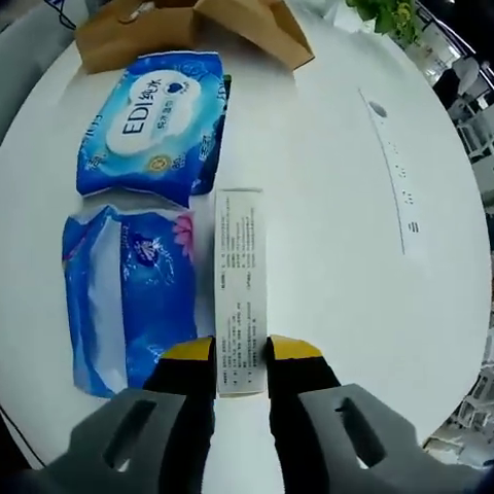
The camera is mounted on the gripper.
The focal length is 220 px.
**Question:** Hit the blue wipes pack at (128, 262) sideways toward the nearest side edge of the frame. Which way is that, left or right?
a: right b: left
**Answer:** b

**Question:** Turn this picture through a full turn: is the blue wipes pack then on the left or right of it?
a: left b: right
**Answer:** a

